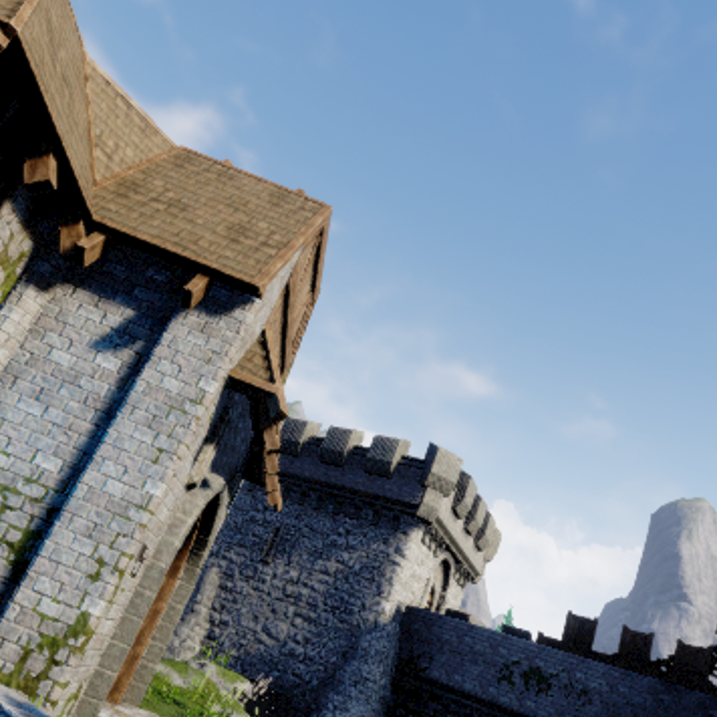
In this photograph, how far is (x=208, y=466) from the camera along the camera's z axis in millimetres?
9599

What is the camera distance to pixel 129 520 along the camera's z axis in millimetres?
7653

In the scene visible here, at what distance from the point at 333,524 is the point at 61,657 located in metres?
23.0

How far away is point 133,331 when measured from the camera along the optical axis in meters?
8.89

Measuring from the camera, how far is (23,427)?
8150 millimetres

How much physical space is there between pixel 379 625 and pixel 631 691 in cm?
967

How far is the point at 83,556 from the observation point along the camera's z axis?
24.3ft

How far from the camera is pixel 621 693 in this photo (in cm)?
2183

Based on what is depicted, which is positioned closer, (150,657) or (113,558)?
(113,558)

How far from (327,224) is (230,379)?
450 centimetres

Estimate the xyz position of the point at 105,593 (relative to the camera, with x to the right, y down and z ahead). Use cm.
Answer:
(-292, 273, 729)

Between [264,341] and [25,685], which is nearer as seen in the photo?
[25,685]

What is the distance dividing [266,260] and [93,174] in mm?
2926

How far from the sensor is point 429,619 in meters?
26.8

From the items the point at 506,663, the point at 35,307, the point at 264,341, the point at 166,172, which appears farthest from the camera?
the point at 506,663

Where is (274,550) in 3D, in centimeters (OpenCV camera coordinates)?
(-391, 907, 2964)

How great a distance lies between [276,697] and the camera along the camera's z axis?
2561 centimetres

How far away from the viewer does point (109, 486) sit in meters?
7.79

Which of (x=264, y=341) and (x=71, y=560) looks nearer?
(x=71, y=560)

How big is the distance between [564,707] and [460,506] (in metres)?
9.59

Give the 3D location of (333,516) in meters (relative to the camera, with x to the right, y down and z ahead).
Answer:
(-1.18, 7.45, 29.65)

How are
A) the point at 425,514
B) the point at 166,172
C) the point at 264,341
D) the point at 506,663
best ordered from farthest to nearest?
the point at 425,514, the point at 506,663, the point at 166,172, the point at 264,341

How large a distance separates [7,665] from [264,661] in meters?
22.3
